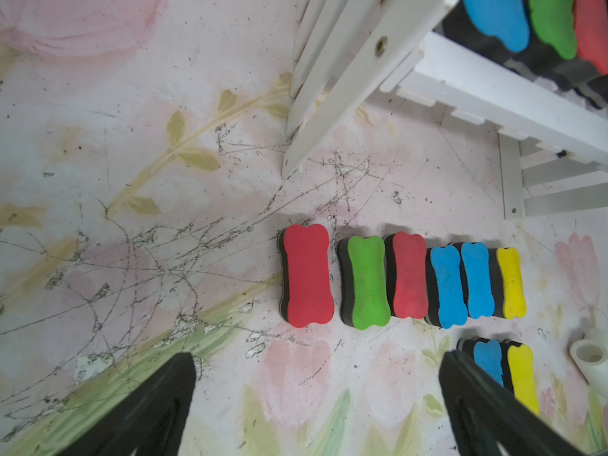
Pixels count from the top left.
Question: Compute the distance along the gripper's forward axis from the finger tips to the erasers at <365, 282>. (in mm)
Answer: 108 mm

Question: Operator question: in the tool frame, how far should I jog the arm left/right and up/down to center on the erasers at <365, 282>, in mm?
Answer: Right: 39 mm and down: 53 mm

